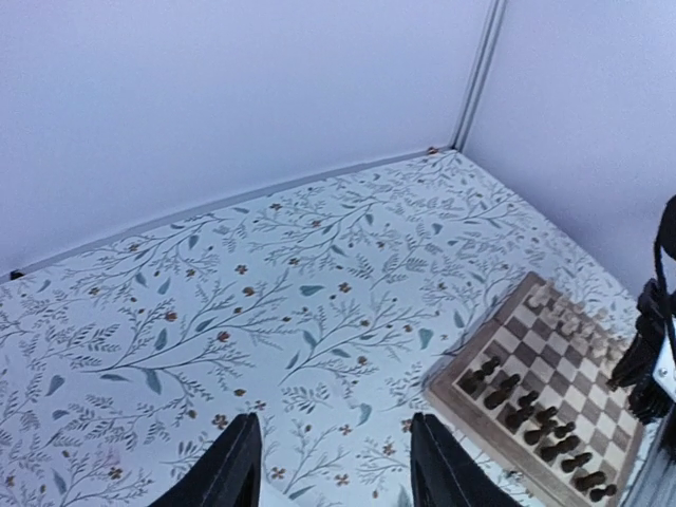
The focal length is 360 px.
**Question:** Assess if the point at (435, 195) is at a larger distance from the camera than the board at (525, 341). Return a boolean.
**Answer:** True

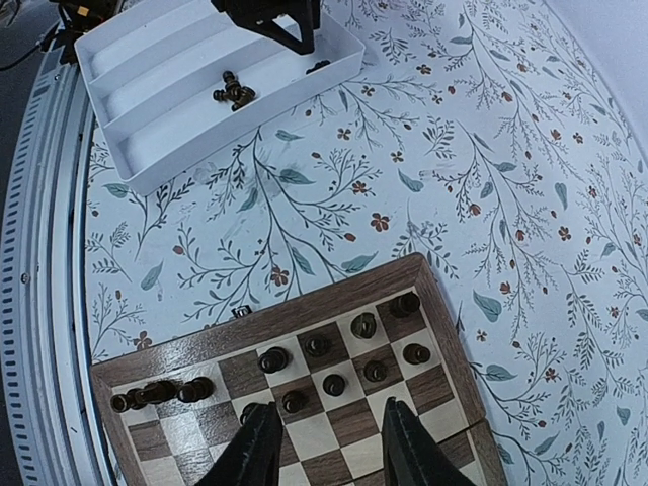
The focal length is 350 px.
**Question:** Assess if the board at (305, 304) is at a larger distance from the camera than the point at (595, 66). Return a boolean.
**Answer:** False

